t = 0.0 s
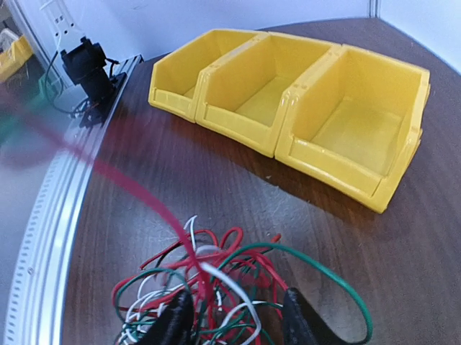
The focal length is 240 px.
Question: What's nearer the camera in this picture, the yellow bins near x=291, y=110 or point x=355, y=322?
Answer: point x=355, y=322

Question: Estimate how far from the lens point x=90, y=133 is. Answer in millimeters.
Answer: 413 mm

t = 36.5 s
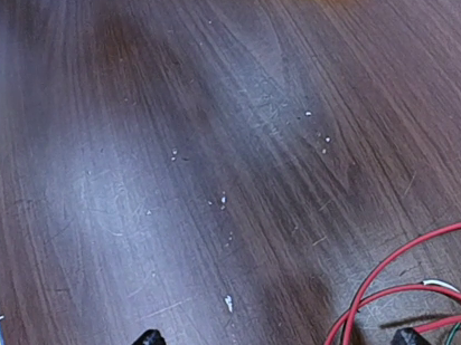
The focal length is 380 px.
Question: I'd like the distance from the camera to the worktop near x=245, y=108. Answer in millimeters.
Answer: 246 mm

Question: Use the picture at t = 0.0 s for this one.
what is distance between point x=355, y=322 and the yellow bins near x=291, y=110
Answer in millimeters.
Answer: 197 mm

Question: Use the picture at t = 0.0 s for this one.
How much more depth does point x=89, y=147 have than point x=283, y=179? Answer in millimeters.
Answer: 124 mm

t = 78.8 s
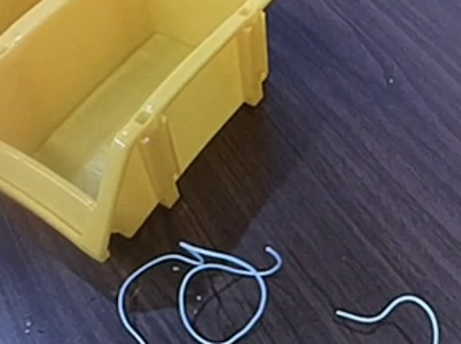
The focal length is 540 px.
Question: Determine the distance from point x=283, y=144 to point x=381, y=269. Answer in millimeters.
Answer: 101 mm

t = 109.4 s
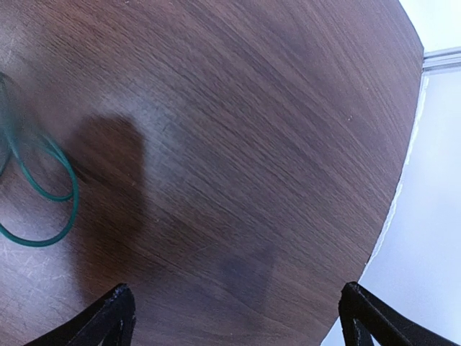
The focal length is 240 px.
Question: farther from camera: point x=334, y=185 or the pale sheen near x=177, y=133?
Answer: point x=334, y=185

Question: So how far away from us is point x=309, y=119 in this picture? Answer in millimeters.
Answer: 152 mm

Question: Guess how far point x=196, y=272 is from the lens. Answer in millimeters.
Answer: 122 mm

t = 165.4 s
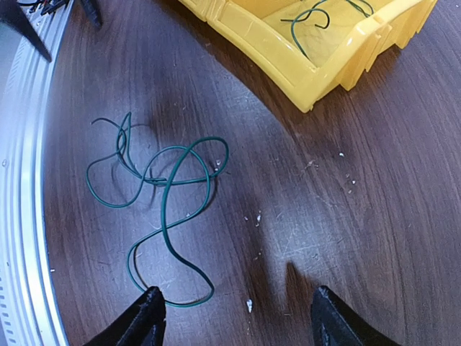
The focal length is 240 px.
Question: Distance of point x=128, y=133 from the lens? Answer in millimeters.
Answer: 195 mm

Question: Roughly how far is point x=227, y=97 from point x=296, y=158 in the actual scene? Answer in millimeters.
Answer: 74 mm

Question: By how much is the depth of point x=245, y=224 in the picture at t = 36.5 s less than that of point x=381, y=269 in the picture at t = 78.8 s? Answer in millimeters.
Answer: 58 mm

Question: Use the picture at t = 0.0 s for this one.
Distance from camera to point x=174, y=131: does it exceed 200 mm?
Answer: yes

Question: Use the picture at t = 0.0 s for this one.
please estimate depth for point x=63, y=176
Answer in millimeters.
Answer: 349 mm

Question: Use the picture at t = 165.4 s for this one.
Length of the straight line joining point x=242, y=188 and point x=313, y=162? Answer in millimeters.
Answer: 54 mm

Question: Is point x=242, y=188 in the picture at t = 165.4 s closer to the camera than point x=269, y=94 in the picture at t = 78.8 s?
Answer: yes

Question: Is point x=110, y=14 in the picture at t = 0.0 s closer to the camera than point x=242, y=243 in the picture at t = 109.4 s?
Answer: no

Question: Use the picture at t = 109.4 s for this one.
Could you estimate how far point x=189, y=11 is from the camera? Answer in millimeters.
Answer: 110 mm

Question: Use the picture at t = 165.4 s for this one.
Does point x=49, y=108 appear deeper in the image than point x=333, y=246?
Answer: yes

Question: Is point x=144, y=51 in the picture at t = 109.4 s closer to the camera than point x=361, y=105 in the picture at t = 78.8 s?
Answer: yes

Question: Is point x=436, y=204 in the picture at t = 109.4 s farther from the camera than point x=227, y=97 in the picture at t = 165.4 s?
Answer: yes

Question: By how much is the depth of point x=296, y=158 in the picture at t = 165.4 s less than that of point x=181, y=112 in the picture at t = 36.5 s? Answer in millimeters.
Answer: 89 mm

